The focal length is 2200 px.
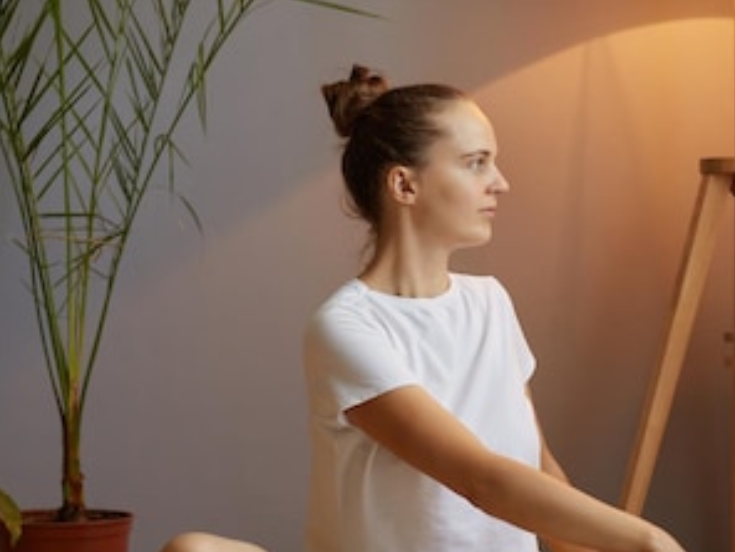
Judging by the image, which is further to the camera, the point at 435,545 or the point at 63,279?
the point at 63,279

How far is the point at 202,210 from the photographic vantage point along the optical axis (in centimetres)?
424

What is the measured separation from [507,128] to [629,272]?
1.19ft

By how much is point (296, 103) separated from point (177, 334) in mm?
501

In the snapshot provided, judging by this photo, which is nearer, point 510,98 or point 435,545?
point 435,545

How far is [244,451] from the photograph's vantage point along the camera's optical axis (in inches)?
167

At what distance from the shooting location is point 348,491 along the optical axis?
2937mm

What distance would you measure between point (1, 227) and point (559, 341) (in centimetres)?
110

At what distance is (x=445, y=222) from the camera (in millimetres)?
3004

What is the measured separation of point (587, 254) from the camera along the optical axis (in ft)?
13.9

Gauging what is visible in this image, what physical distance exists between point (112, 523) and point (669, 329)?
1030 millimetres

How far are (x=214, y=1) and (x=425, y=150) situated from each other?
1.33m

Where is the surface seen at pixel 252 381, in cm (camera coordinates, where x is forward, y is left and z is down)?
(425, 22, 20)

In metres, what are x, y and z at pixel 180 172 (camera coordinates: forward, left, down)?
(4.23, 0.36, -0.20)

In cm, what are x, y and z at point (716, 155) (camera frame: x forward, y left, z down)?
(422, -67, -23)

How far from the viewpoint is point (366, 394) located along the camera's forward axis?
284 centimetres

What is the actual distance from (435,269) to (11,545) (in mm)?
1175

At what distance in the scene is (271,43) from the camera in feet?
13.9

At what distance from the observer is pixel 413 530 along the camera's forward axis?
9.50 feet

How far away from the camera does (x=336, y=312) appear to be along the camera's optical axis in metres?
2.93

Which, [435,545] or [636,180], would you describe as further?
[636,180]
